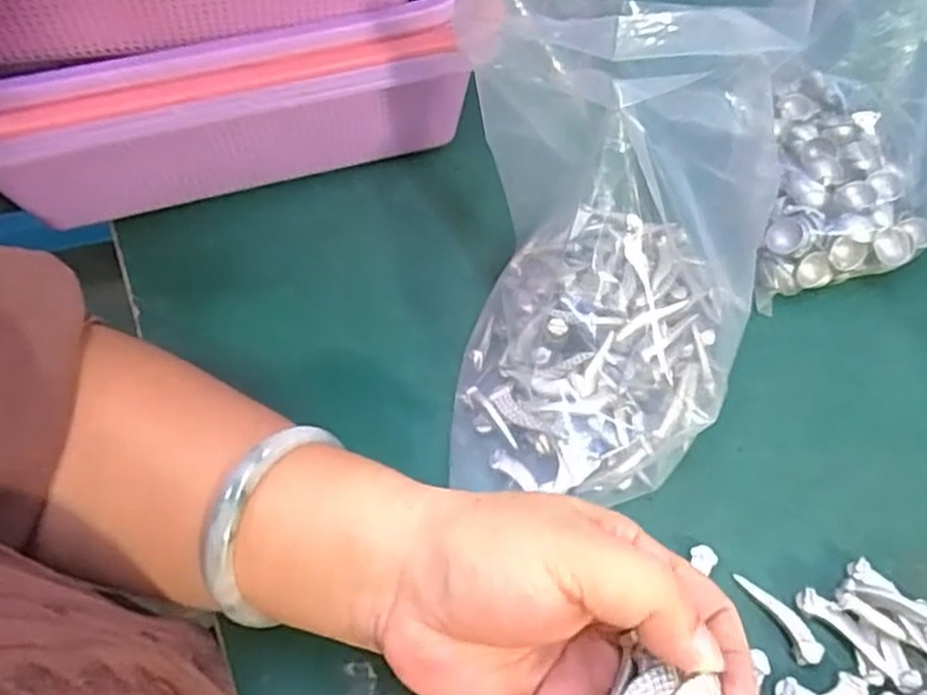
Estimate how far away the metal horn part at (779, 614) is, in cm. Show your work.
Opposite edges: (739, 574), (808, 665)
Real size ≈ 4.3 cm
Size in the image = √((808 - 739)² + (665 - 574)²) = 114 px
Focal length ≈ 720 px
Distance from the camera = focal length · real size / size in the image = 720 · 4.3 / 114 = 27.2 cm
